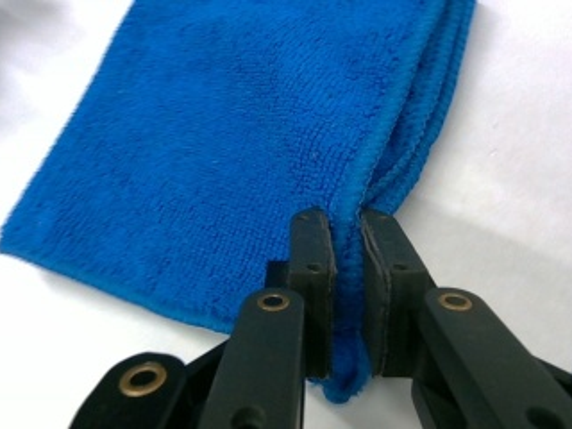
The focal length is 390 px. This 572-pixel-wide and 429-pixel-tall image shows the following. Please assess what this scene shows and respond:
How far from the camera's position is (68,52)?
225mm

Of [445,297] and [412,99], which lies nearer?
[445,297]

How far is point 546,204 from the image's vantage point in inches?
4.24

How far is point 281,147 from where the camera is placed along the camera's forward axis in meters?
0.12

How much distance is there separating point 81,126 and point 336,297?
13.9 centimetres

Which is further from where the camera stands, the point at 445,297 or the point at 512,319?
the point at 512,319

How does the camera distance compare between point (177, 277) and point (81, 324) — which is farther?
point (81, 324)

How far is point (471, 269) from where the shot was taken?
0.11 m

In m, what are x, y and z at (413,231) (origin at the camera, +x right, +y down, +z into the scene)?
(0.039, 0.005, 0.117)

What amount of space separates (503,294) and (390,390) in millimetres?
42

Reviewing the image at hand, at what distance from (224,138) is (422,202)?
7.1cm

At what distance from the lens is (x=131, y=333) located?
13.4 centimetres

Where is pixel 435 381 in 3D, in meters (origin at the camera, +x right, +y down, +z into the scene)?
(0.026, 0.030, 0.067)

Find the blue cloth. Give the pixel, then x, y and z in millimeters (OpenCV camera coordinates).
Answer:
[222,134], at (-22, -28, 140)

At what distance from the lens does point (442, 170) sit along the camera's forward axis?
0.395ft

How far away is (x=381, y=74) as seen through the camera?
11.6 centimetres

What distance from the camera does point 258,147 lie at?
0.13 meters

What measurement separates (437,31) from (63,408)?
179 millimetres
